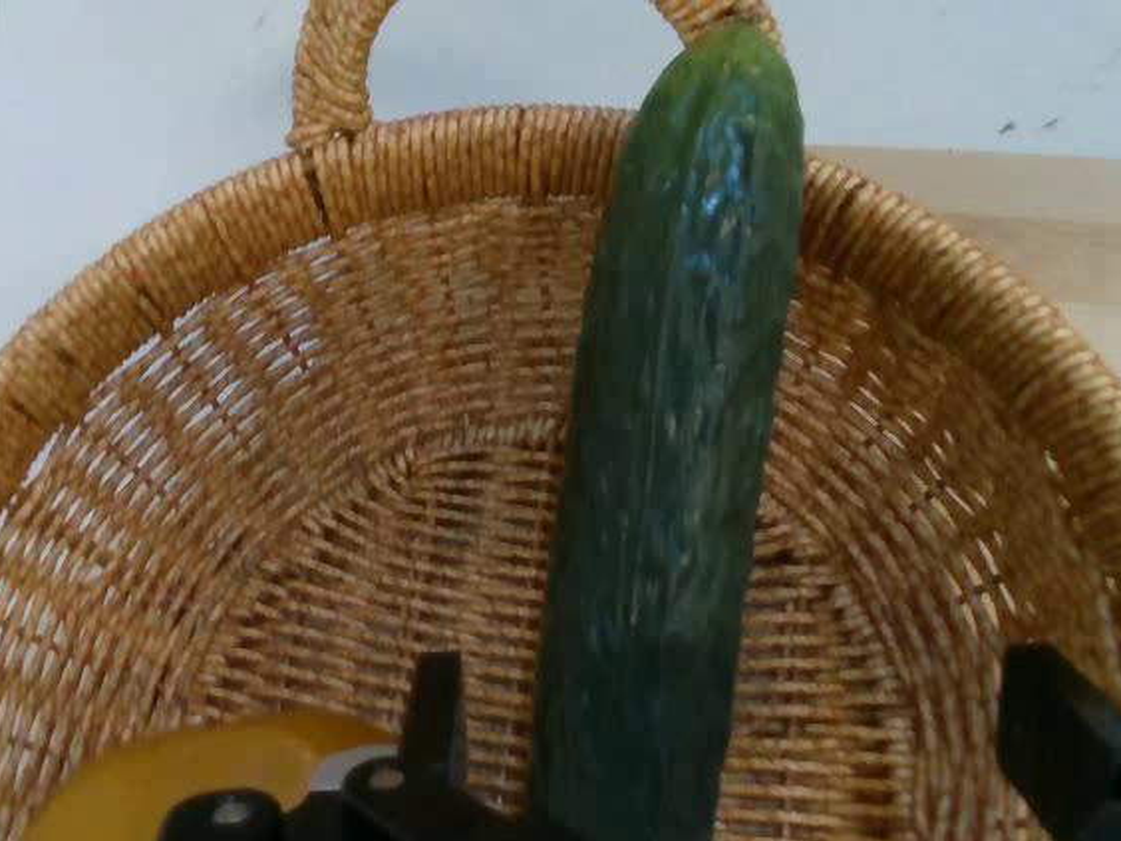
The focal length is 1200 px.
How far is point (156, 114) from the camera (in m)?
0.426
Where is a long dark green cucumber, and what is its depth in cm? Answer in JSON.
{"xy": [670, 480], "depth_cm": 21.8}
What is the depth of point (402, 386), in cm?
31.1
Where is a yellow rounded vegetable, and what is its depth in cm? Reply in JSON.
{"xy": [134, 838], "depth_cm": 22.9}
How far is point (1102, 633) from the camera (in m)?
0.219
